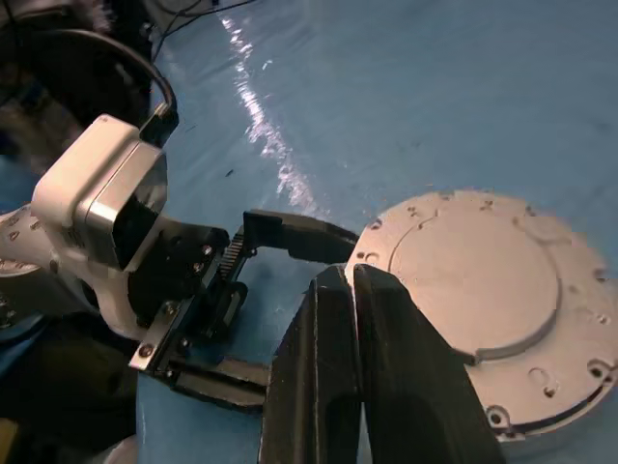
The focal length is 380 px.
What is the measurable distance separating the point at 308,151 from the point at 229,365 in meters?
0.20

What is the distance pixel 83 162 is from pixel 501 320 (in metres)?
0.15

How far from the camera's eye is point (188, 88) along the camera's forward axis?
513mm

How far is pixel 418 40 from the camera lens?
0.38 m

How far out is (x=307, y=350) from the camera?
6.7 cm

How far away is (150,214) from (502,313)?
0.13 m

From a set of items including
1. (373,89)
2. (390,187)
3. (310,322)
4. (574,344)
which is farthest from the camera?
(373,89)

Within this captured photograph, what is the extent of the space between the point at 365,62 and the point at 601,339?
0.34 m

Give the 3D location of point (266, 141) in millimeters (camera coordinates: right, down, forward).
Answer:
(-34, -84, 350)

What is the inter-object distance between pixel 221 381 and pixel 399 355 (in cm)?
11.7

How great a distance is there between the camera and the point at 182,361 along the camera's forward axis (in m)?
0.17

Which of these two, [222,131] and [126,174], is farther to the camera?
[222,131]

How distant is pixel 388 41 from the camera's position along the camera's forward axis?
396mm

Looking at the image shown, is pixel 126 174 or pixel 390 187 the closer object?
pixel 126 174

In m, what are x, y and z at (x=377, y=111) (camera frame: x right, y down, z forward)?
(0.060, -0.102, 0.318)

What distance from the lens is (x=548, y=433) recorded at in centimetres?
10.7

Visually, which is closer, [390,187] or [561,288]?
[561,288]

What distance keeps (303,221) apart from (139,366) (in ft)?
0.33

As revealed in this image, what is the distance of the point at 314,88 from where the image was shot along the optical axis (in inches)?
15.18

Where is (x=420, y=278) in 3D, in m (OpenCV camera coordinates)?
(0.039, 0.015, 0.127)

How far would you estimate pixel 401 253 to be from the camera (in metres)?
0.14

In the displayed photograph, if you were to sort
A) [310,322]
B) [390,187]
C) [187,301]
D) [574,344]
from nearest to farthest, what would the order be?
[310,322], [574,344], [187,301], [390,187]

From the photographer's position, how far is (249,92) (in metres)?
0.43
